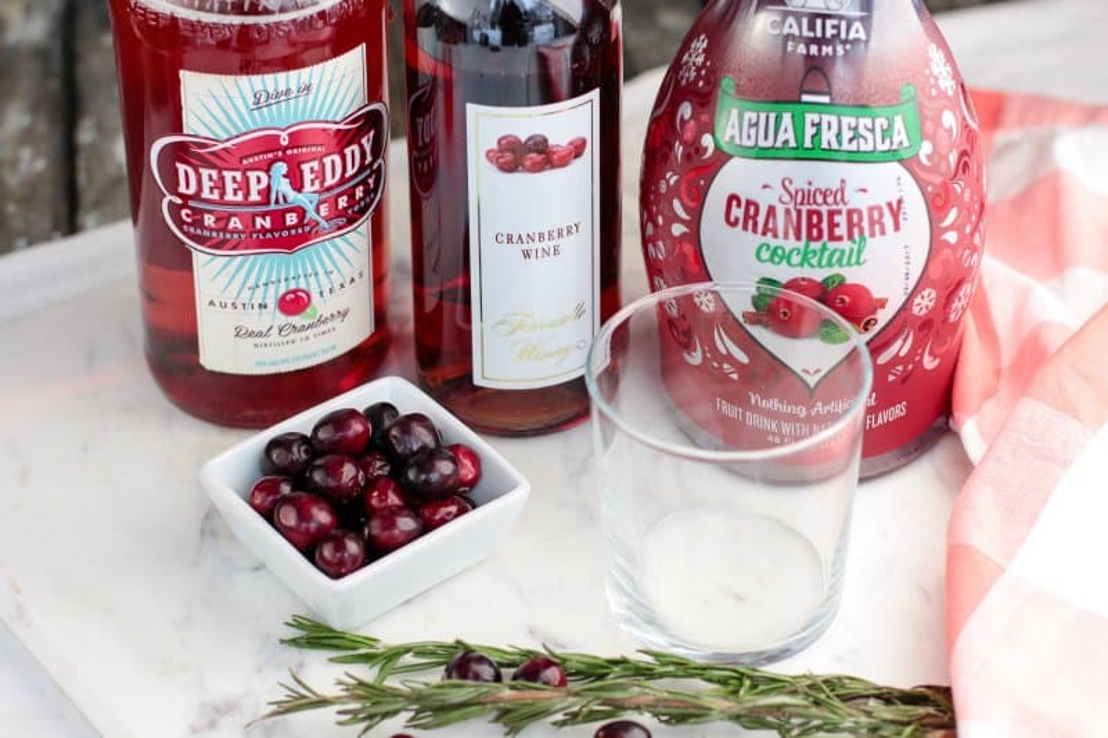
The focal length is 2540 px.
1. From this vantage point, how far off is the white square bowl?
About 0.780 meters
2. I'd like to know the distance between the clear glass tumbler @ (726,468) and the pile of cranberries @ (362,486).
About 0.127 meters
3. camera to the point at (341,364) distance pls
About 0.885 meters
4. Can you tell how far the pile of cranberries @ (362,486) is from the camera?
About 0.807 meters
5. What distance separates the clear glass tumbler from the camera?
About 0.747 meters
